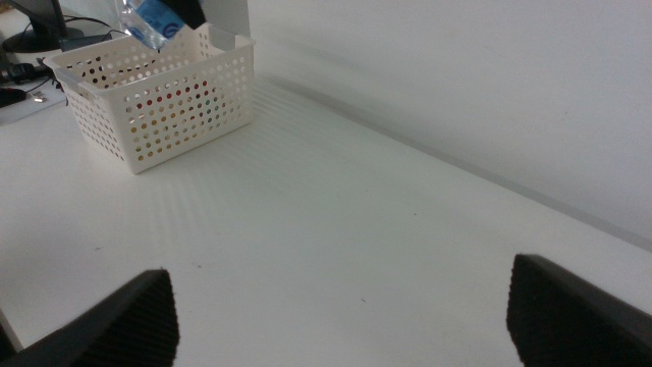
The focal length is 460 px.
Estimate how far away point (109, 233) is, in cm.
59.8
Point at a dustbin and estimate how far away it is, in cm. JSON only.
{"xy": [163, 107], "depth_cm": 69.0}
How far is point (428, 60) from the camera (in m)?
0.729
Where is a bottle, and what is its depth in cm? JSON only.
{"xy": [153, 20], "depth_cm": 54.7}
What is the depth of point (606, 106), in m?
0.576
